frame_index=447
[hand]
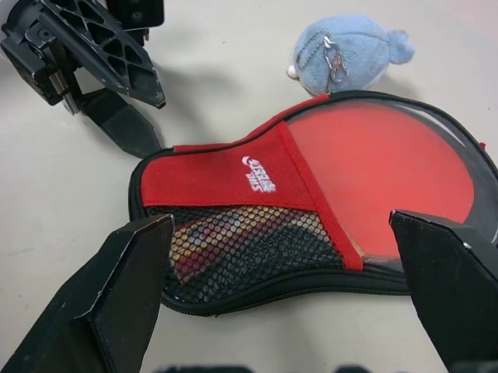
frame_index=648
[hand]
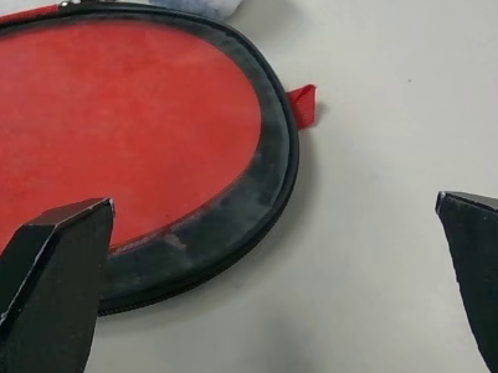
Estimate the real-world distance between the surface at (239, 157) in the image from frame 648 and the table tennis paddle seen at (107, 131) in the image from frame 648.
~0.061 m
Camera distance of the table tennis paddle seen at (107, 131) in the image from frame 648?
~0.216 m
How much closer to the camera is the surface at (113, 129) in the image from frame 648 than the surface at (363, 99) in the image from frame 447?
0.050 m
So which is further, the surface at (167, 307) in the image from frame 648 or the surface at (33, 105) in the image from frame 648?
the surface at (33, 105) in the image from frame 648
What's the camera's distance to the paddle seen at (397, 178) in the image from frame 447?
~0.231 m
